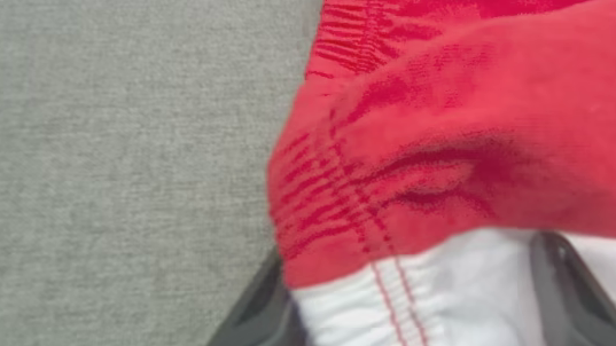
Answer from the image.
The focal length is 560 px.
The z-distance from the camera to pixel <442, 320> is 3.5 inches.
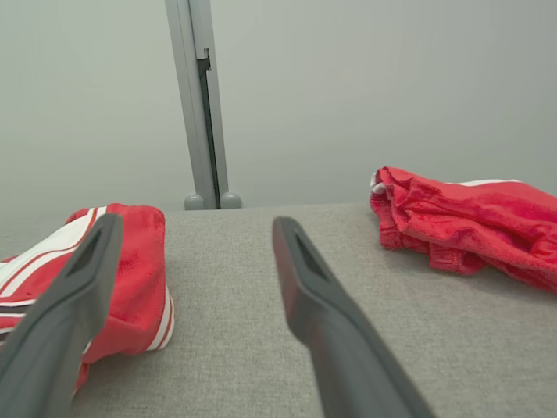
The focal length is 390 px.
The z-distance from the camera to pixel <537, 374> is 9.3 inches.
